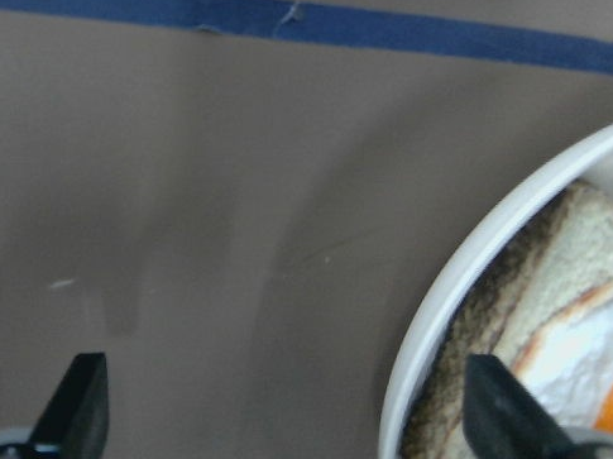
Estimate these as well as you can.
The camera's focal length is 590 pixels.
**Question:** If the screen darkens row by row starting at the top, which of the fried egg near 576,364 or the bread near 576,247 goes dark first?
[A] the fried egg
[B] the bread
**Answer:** B

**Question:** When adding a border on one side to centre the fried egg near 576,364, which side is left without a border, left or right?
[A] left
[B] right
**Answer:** A

